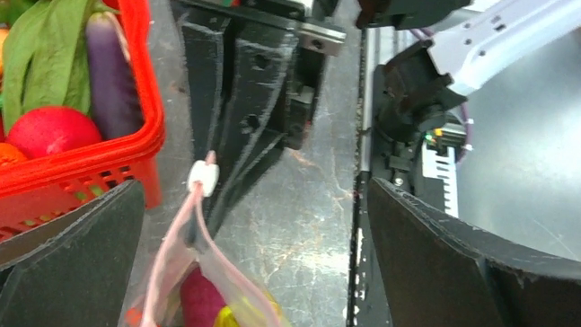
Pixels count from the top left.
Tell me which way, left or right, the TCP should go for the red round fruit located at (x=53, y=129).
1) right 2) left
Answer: 2
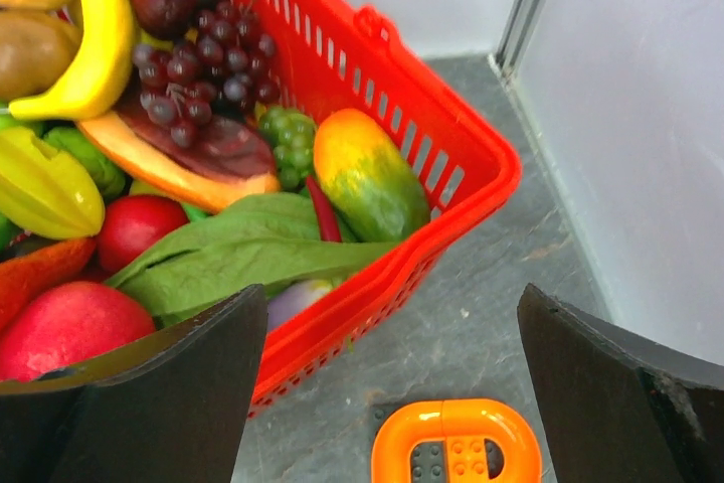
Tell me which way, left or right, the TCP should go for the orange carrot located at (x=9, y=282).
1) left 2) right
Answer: 1
